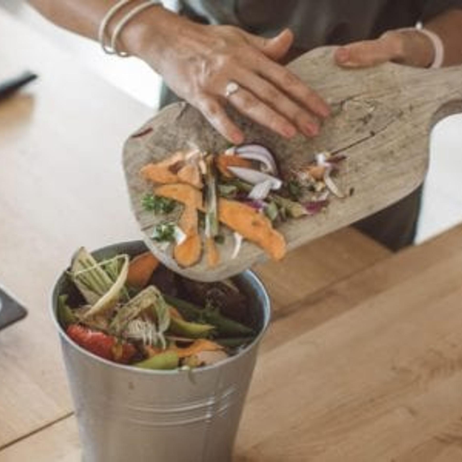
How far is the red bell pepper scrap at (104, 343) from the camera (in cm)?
112.0
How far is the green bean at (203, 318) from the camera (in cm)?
120.4
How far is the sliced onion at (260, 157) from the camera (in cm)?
132.5
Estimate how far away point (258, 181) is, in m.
1.297
